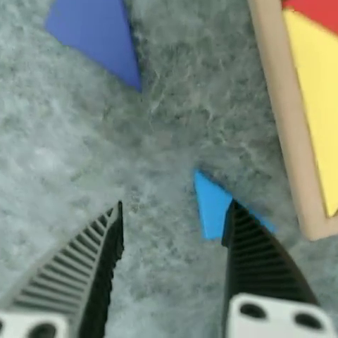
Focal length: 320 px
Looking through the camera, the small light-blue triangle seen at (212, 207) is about 5.9 in away.
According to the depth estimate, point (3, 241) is 6.3 in from the camera.
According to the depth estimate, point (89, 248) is 3.9 in from the camera.
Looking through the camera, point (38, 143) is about 5.9 in away.
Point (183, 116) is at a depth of 5.9 in.
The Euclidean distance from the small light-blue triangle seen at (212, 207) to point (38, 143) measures 3.4 in.
